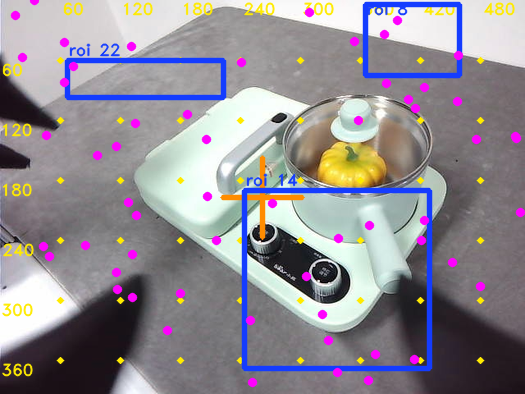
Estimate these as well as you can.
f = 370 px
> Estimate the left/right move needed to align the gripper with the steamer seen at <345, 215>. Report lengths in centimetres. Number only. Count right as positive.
+8.0
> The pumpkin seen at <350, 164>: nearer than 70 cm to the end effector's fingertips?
Yes.
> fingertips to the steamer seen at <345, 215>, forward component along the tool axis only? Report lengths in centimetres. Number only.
24.9
